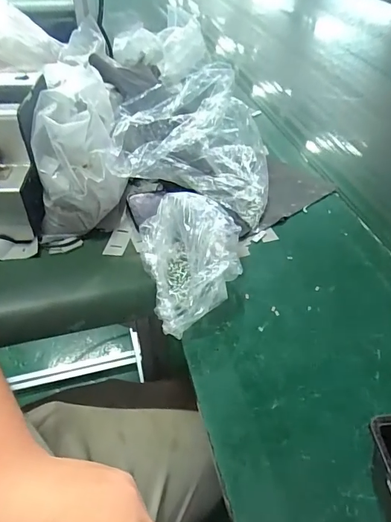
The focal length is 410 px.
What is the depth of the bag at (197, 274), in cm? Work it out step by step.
Endpoints: (179, 192), (179, 338)
Physical size: about 16.3 cm
Size in pixels = 338 - 192 = 146 px
Depth = focal length * physical size / size in pixels = 410 * 16.3 / 146 = 45.8 cm
